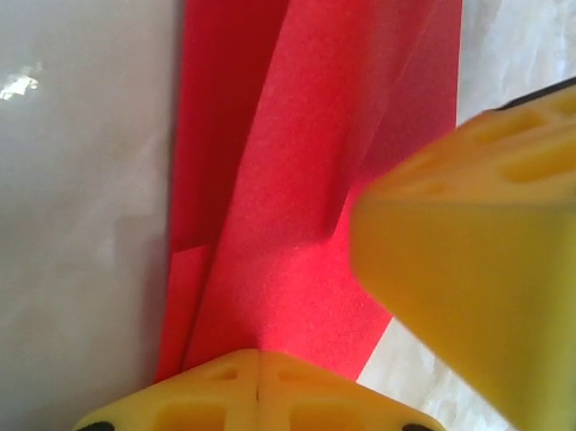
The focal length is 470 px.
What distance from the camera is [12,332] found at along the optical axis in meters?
0.06

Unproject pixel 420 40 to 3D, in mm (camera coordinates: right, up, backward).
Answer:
(33, 44, -119)

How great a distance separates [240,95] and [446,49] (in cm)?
7.7

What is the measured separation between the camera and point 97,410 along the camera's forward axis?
6.7cm

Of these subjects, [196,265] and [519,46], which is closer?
[196,265]

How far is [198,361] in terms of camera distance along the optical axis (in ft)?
0.28

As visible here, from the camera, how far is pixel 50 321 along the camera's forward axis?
6.5 centimetres

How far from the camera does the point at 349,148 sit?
105mm

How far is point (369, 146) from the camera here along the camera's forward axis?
0.367 feet

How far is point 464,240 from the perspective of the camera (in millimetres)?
60

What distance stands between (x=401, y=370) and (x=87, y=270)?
0.351ft

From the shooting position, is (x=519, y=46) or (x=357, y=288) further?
(x=519, y=46)

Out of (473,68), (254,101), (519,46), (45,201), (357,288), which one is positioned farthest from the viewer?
(519,46)

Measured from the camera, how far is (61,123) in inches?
2.43

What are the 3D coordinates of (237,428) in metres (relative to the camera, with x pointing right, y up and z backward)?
(-0.007, -0.029, -0.064)

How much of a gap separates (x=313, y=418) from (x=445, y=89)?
100 millimetres

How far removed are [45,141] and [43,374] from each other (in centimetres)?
3.4

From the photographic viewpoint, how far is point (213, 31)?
75mm

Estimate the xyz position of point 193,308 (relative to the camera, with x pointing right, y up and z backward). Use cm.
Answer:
(-1.7, -1.6, -8.1)

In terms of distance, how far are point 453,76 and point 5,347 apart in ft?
0.42

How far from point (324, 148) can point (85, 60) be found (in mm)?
51

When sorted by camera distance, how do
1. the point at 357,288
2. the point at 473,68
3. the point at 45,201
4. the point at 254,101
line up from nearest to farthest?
the point at 45,201
the point at 254,101
the point at 357,288
the point at 473,68

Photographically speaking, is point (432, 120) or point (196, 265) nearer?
point (196, 265)
